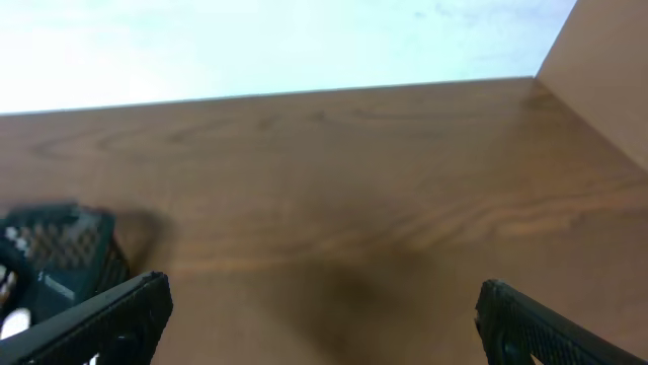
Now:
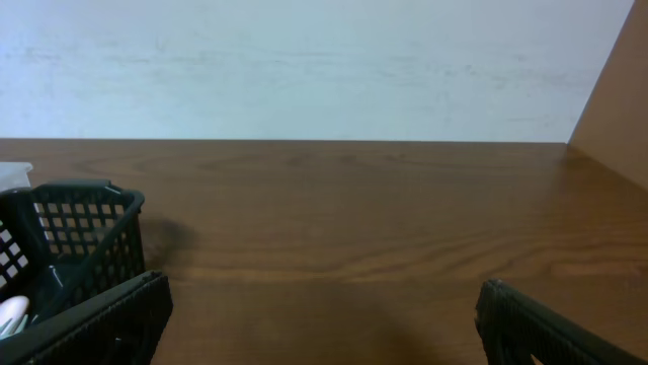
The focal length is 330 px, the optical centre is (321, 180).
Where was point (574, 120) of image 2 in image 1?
[544, 53]
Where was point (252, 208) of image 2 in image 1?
[224, 187]
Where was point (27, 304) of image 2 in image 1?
[30, 314]
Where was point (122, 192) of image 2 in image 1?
[91, 211]
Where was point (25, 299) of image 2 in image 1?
[26, 310]
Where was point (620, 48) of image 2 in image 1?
out of view
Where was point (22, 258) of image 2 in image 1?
[11, 274]
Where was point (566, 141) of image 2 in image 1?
[534, 74]
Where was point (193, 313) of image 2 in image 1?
[184, 307]
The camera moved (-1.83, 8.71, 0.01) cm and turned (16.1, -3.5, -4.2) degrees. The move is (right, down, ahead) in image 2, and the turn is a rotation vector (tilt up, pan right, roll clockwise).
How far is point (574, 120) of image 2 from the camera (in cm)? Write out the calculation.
Same point in image 1: (544, 53)
Lens distortion: small
With the camera's turn undone = (544, 53) rotated by (-16.1, 3.5, 4.2) degrees = (566, 165)
Shift in y = 165 - 120 = 45 px
Pixels from centre = 165 - 180 = -15 px
Depth = (focal length · move down - pixels from centre · move ahead) / shift = (330 · 8.71 - (-15) · 0.01) / 45 = (2874.3 - (-0.15)) / 45 = 2874.45 / 45 = 63.9 cm
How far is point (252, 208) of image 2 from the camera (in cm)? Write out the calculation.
Same point in image 1: (224, 187)
Lens distortion: small
With the camera's turn undone = (224, 187) rotated by (-16.1, 3.5, 4.2) degrees = (238, 275)
Shift in y = 275 - 208 = 67 px
Pixels from centre = 275 - 180 = 95 px
Depth = (focal length · move down - pixels from centre · move ahead) / shift = (330 · 8.71 - 95 · 0.01) / 67 = (2874.3 - 0.95) / 67 = 2873.35 / 67 = 42.9 cm
